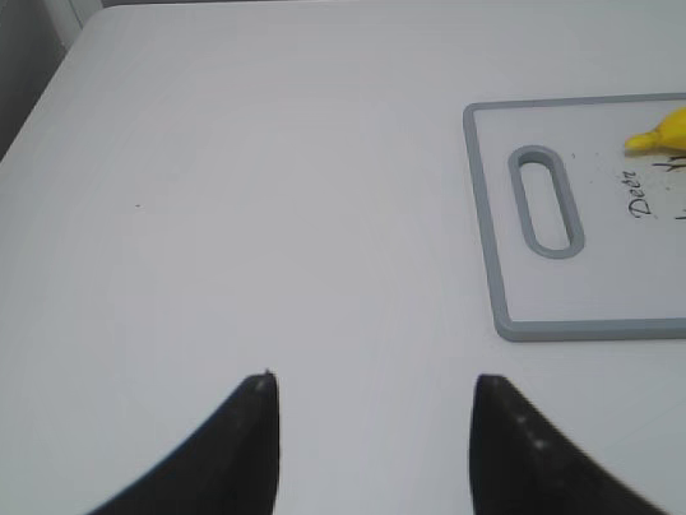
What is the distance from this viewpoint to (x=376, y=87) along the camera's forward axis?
1.808 feet

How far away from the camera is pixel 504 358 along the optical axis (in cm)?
37.0

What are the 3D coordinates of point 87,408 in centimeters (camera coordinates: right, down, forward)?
(-14.7, 8.7, 36.9)

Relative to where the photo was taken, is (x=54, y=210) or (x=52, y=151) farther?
(x=52, y=151)

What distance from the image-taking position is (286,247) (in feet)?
1.439

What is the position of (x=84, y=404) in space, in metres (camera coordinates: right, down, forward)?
(-0.149, 0.085, 0.371)

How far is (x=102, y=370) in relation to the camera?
38.5 cm

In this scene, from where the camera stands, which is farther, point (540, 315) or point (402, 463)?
point (540, 315)

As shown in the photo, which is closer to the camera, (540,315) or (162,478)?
(162,478)

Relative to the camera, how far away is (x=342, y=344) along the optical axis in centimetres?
38.4

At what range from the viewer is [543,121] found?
49.6 cm

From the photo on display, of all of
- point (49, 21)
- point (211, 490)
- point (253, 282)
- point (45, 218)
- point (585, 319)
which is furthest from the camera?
point (49, 21)

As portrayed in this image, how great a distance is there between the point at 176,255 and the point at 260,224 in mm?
62

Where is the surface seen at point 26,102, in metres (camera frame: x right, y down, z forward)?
(-0.320, -0.157, 0.649)

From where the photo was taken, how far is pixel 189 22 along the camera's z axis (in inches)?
25.53

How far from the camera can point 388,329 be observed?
38.9 centimetres

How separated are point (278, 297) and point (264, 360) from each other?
0.154 ft

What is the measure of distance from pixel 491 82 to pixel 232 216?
25.6 centimetres

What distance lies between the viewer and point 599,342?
1.223ft

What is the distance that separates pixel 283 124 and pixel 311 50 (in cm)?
11.1

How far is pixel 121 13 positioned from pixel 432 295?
1.594 feet

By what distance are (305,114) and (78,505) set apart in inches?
13.36

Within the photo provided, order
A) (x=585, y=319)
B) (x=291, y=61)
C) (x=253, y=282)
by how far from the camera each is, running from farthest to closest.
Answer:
(x=291, y=61)
(x=253, y=282)
(x=585, y=319)
